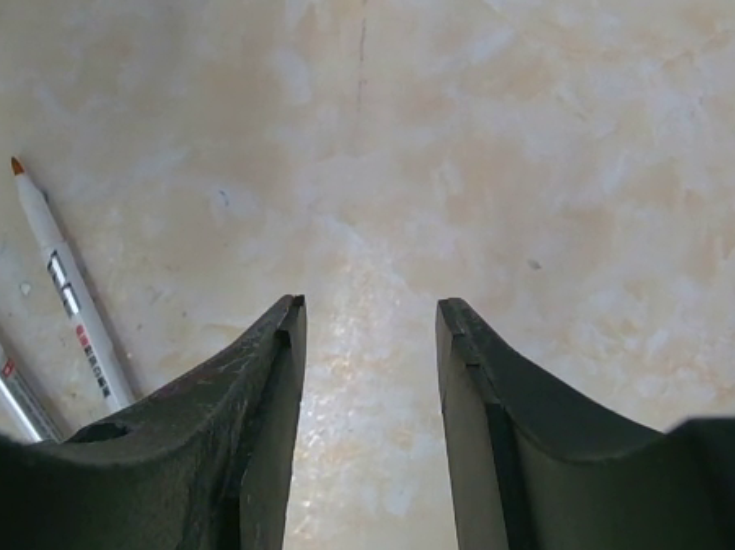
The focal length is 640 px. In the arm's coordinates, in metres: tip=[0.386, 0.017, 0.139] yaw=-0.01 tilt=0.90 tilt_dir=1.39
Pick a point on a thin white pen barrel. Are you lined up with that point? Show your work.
Thin white pen barrel: at (69, 280)
Spot straight below the gripper: (315, 268)
Error right in the picture ≈ -0.094 m
Error up in the picture ≈ -0.004 m
Picture right, in the arm's axes = (cos(yaw), sin(yaw)) = (cos(-0.01), sin(-0.01)) = (1.000, -0.010)
Picture up, in the arm's axes = (-sin(yaw), cos(yaw)) = (0.010, 1.000)
Move = error right * picture right + error up * picture up = -0.094 * (1.000, -0.010) + (-0.004) * (0.010, 1.000) = (-0.094, -0.003) m
New position = tip + move = (0.386, 0.017) + (-0.094, -0.003) = (0.292, 0.014) m
Length of the move = sqrt((-0.094)^2 + (-0.003)^2) = 0.094 m
Lined up (within 0.02 m)? 0.094 >= 0.02, so no
